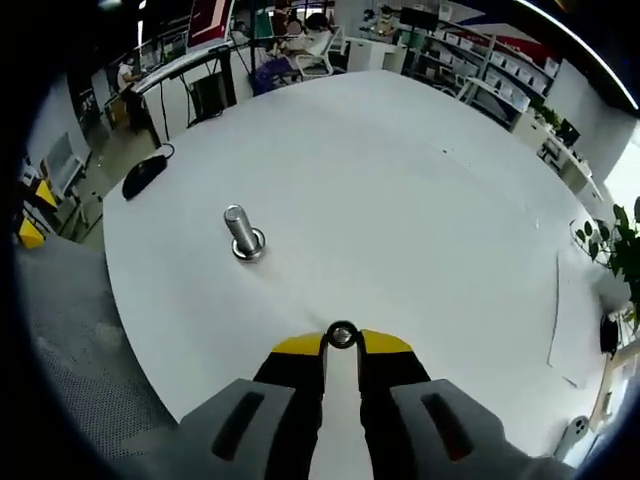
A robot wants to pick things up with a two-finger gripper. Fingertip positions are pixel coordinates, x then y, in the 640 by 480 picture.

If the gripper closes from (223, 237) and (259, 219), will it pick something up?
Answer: Yes

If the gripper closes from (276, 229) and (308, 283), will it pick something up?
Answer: No

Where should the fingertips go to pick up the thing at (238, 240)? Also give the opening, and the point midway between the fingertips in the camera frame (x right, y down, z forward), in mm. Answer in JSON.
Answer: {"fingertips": [[224, 243], [261, 223]], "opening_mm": 41, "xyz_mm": [-83, -6, 184]}

